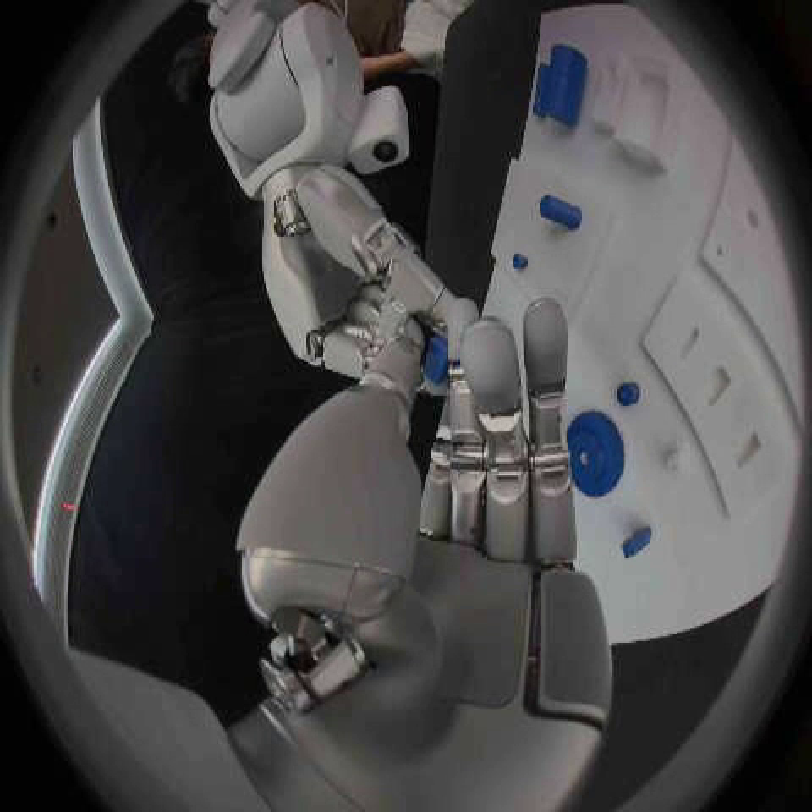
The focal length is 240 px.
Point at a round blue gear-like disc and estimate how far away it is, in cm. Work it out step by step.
Pixel: (594, 454)
Edges: (596, 411), (596, 496)
Span in the image = 496 − 411 = 85 px
True span ≈ 5.7 cm
Distance = focal length × true span / span in the image = 240 × 5.7 / 85 = 16.1 cm
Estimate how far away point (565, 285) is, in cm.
17.2
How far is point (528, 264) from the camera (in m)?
0.213
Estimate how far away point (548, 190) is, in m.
0.162
